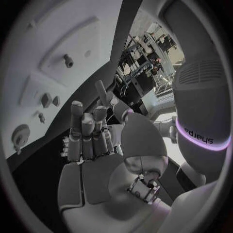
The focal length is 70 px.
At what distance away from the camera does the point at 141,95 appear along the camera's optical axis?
1.015 metres

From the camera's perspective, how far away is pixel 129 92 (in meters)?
1.098

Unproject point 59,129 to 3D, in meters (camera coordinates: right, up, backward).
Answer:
(-0.385, -0.075, -0.353)

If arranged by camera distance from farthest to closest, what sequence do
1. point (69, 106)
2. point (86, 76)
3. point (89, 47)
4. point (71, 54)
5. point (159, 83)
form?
1. point (159, 83)
2. point (69, 106)
3. point (86, 76)
4. point (89, 47)
5. point (71, 54)

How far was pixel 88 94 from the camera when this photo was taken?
37.2 centimetres

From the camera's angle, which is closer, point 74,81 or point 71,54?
point 71,54

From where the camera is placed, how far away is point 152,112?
2833mm

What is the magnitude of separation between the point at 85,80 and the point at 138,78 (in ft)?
3.311

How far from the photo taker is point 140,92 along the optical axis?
1005mm

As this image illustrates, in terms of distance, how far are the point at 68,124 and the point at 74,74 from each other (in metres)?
0.470

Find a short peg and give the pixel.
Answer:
[67,61]

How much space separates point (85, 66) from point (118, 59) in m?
0.203

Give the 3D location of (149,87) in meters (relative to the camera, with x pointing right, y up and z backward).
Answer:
(0.582, 0.389, -0.990)

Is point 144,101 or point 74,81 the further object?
point 144,101

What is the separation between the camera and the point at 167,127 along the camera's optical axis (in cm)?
37.2

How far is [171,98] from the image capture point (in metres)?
2.313

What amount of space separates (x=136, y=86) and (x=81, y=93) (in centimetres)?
93.2

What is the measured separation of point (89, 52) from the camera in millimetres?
117
